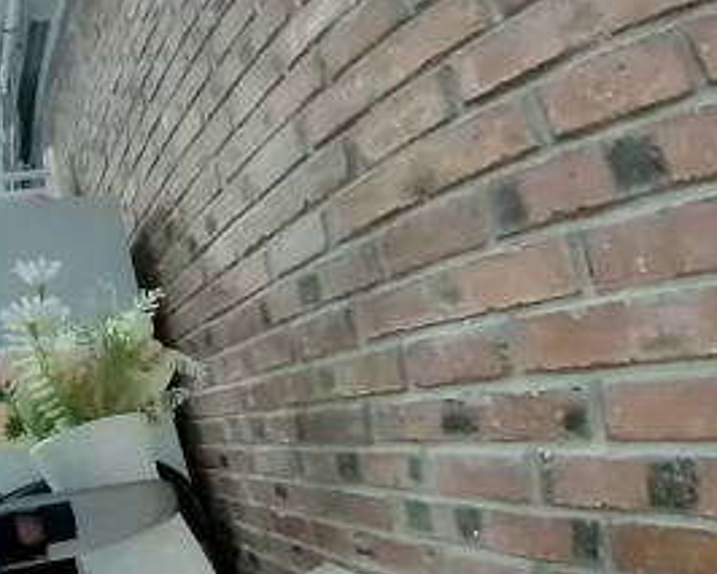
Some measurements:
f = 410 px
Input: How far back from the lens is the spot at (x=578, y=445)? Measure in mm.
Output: Roughly 313 mm from the viewpoint.
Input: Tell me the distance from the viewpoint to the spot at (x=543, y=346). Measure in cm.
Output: Depth: 33.8 cm.
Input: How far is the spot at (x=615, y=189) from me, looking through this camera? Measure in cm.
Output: Depth: 30.0 cm.
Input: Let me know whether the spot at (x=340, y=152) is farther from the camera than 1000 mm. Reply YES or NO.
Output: NO.
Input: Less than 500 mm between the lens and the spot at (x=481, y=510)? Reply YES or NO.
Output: YES.
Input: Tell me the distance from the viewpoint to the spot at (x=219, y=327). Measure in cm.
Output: About 67.9 cm.
